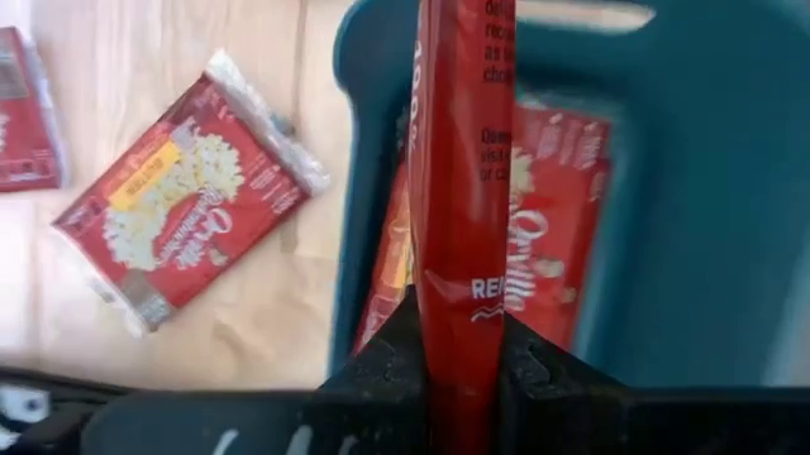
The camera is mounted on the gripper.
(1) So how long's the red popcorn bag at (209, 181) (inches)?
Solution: ~6.5 inches
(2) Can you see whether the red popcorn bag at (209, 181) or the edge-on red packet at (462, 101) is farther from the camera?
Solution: The red popcorn bag
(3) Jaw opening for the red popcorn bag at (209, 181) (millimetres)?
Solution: ~101 millimetres
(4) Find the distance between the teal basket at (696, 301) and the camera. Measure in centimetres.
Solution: ~18.9 centimetres
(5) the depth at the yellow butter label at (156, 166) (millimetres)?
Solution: ~268 millimetres
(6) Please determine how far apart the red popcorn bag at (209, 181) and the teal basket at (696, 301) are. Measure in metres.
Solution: ~0.284 metres
